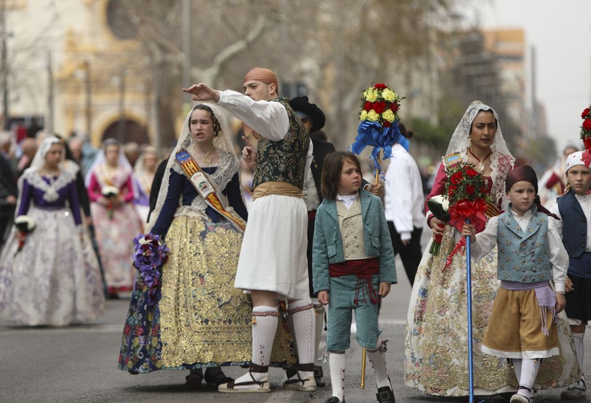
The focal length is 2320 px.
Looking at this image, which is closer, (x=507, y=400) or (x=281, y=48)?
(x=507, y=400)

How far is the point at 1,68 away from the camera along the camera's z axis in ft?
172

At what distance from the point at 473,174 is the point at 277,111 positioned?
5.85 feet

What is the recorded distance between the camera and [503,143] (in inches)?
606

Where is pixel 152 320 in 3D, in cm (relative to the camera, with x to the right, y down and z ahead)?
(-100, 83, 1622)

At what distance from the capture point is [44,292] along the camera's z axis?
958 inches

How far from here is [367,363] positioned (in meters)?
18.4

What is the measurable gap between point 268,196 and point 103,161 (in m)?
16.0

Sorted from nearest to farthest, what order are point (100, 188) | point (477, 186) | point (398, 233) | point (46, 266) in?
point (477, 186) < point (398, 233) < point (46, 266) < point (100, 188)

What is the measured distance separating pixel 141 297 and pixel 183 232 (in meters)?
0.60

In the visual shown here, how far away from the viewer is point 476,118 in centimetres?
1520

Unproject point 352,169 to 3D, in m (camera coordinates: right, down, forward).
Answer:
(0.35, -0.20, 14.40)

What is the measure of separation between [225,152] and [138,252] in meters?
1.32

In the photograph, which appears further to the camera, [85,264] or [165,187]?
[85,264]

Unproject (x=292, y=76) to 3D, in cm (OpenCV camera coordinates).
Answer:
(-11, -426, 7896)

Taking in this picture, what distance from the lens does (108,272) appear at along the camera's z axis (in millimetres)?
31111

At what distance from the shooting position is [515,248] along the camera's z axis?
14033mm

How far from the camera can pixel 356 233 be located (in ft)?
46.9

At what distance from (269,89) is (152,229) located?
154 centimetres

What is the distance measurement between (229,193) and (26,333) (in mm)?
7008

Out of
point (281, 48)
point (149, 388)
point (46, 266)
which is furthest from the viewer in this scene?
point (281, 48)

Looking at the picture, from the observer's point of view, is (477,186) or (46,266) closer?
(477,186)

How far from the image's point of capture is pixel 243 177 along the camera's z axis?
155 ft
